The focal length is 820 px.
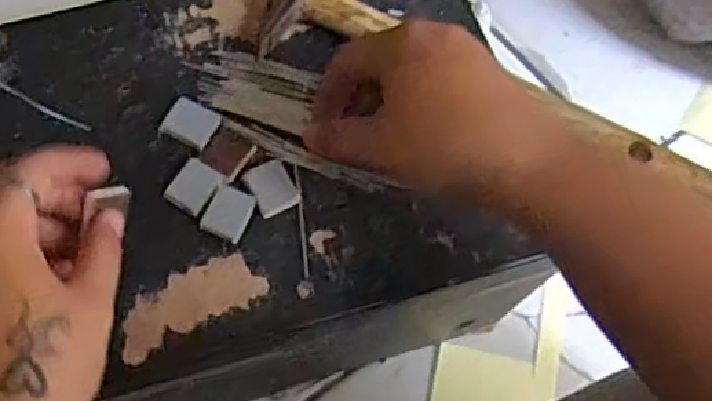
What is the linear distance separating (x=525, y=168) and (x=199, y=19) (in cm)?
20.9

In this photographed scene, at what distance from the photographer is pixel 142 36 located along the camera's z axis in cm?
43.0

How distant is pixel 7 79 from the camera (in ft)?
1.332

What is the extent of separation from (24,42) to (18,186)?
165mm

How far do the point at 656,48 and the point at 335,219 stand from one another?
0.354 m

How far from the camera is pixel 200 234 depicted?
15.24 inches

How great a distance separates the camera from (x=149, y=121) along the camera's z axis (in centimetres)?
40.5

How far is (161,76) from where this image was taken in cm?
42.0

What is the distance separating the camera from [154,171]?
393mm

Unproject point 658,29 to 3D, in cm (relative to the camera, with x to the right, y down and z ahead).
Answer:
(20.7, -12.0, 65.0)

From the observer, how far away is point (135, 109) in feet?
1.336

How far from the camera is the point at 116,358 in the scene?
0.357 metres

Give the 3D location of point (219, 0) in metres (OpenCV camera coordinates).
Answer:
(-0.076, -0.108, 0.448)

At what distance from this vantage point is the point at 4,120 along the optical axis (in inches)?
15.51

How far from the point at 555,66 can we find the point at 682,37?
0.086 meters

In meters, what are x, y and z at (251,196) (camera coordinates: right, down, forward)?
(-0.053, -0.002, 0.398)
